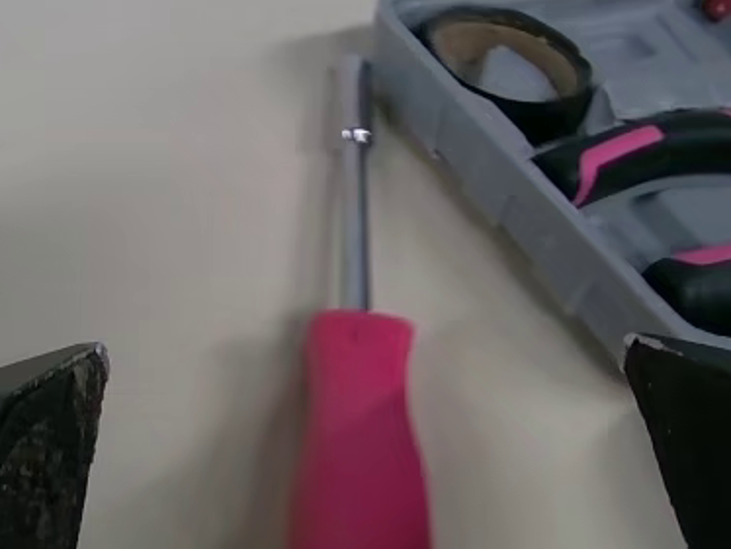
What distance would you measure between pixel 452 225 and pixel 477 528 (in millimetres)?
69

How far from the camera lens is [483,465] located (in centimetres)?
13.2

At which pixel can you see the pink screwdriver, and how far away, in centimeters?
[358, 505], 10.6 centimeters

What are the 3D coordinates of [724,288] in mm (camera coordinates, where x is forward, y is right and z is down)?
(141, 63, 3)

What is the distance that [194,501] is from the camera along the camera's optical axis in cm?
11.4

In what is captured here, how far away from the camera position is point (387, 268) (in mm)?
157

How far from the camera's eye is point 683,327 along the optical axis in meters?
0.132

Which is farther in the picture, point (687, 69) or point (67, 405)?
point (687, 69)

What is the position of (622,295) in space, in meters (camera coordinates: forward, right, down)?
(0.137, 0.044, 0.004)

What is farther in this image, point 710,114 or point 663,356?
point 710,114

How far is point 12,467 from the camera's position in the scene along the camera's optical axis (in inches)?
2.65

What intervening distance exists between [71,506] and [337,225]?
0.092m

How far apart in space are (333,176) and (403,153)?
0.019 m

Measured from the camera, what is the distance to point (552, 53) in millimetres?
191

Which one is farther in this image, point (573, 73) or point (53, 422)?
point (573, 73)

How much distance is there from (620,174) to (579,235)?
3.1 centimetres

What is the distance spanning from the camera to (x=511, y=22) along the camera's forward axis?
19.4cm

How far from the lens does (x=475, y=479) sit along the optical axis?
130 millimetres
